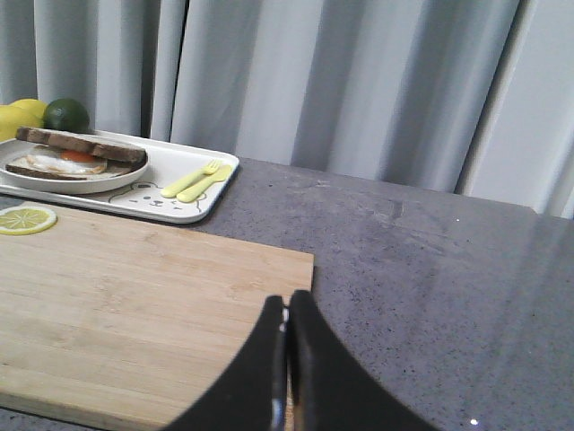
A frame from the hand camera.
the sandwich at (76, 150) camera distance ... 586 mm
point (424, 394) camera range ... 342 mm
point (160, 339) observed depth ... 331 mm
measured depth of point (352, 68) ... 757 mm
